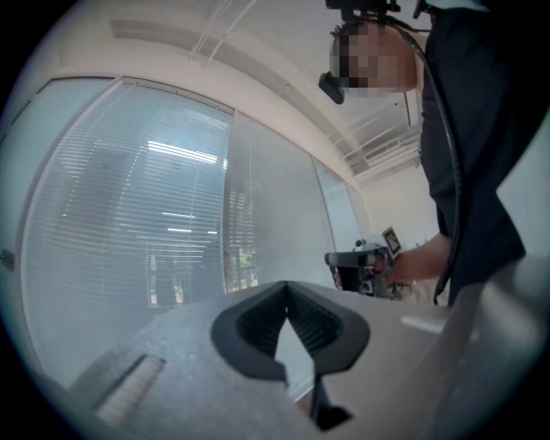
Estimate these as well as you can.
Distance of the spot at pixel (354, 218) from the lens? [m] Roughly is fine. approx. 1.9 metres
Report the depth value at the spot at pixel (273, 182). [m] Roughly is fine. approx. 0.9 metres
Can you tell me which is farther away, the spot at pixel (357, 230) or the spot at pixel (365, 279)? the spot at pixel (357, 230)
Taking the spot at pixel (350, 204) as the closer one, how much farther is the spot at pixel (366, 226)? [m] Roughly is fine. approx. 0.4 metres
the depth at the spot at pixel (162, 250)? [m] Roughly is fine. approx. 0.4 metres
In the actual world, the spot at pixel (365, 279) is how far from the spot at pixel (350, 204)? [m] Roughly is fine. approx. 2.1 metres
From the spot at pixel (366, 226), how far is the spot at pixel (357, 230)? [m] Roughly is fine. approx. 0.7 metres
